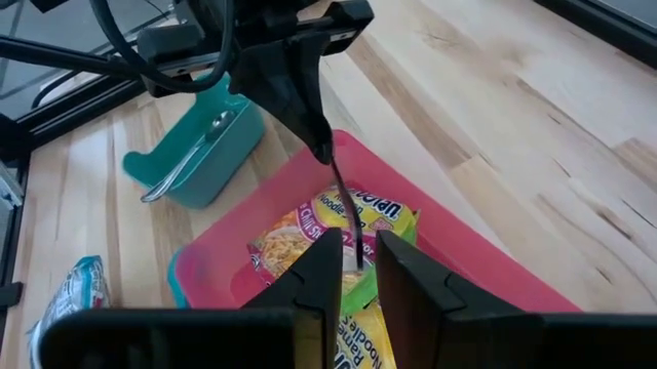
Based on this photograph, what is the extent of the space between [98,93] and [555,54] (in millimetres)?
644

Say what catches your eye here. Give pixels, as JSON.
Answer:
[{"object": "thin dark strip", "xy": [347, 209]}]

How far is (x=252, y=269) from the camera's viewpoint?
12.78 inches

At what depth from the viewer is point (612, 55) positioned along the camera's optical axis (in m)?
0.34

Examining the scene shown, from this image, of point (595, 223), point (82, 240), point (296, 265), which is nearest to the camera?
point (296, 265)

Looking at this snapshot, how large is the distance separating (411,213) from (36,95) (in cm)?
69.1

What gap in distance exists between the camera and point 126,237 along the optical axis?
38.7cm

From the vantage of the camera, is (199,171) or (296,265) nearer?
(296,265)

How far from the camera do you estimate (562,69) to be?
35.1 cm

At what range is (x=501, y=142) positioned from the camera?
12.86 inches

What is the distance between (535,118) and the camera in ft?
1.08

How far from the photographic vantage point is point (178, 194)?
1.089ft

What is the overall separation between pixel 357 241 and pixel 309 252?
15.0 centimetres

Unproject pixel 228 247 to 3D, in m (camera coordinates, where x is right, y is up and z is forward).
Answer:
(-0.091, -0.055, 0.301)

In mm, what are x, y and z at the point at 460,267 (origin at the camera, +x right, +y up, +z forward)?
(105, -64, 266)

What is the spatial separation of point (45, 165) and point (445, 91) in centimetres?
57.4

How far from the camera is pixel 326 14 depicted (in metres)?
0.27

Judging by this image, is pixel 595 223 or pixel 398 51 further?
pixel 398 51
